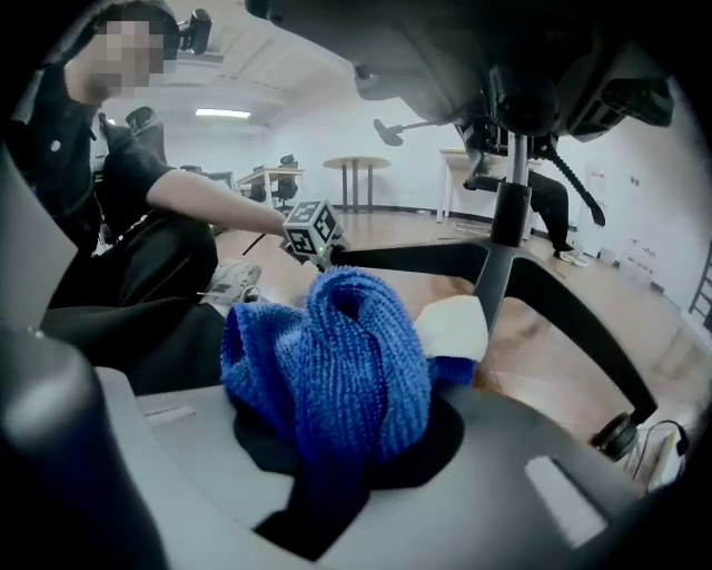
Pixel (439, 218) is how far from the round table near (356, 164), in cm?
137.8
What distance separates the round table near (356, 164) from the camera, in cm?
207.6
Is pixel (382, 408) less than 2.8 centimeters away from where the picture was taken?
no
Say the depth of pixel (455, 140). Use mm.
1831
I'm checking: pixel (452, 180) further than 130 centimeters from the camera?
yes
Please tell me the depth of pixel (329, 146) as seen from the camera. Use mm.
2561
